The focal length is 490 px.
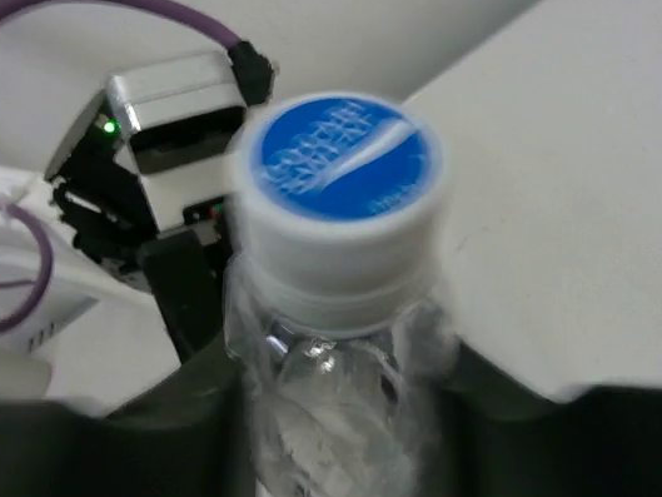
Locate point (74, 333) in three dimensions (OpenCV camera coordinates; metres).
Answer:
(-0.457, 0.151, 0.890)

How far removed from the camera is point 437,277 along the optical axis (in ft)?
1.757

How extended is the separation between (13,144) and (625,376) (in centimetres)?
81.5

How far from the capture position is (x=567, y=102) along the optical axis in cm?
54.8

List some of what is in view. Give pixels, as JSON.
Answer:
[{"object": "blue-topped cap", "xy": [338, 172]}]

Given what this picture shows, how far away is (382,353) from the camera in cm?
10.8

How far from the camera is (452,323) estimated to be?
0.500m

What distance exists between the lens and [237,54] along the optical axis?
187mm

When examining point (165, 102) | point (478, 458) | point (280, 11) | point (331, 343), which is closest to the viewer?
point (478, 458)

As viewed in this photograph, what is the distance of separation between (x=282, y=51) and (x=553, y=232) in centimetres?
47.5

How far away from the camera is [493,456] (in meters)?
0.055

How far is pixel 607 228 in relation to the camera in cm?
45.7

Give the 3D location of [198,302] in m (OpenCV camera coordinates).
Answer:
(-0.054, 0.022, 0.203)

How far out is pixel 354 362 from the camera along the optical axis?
4.24 inches

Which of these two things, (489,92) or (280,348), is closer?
(280,348)

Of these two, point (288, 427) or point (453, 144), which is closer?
point (288, 427)

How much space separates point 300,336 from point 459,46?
0.800 m

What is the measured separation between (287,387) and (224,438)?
3.1cm
